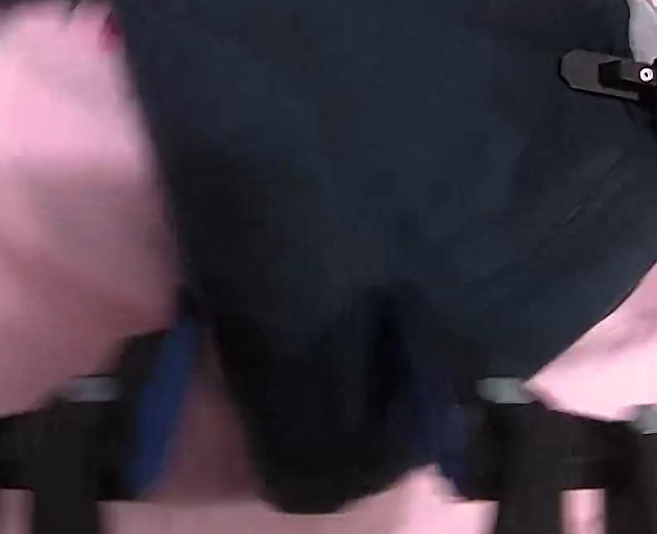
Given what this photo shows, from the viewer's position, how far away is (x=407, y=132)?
133mm

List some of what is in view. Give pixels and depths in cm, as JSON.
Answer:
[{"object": "folded navy pants", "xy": [374, 169], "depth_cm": 12.5}]

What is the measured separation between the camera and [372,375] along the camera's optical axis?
0.12m

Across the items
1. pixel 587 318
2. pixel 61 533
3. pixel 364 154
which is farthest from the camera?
pixel 587 318

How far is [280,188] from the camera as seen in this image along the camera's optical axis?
11.2cm

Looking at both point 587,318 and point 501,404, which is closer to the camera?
point 501,404

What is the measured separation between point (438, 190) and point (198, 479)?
9.7 centimetres

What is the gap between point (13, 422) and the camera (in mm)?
74

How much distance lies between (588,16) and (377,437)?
0.599ft

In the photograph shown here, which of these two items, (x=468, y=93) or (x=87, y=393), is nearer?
(x=87, y=393)

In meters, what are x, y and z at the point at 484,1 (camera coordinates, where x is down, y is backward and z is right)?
(-0.092, -0.157, 0.058)

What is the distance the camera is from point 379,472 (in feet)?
0.38

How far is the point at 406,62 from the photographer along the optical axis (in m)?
0.14

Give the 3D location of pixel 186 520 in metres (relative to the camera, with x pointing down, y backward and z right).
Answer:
(0.065, -0.112, -0.033)

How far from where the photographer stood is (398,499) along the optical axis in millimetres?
134

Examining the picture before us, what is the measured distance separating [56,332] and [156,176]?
0.06 meters

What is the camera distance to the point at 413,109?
0.446 feet

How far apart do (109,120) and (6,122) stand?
0.04m
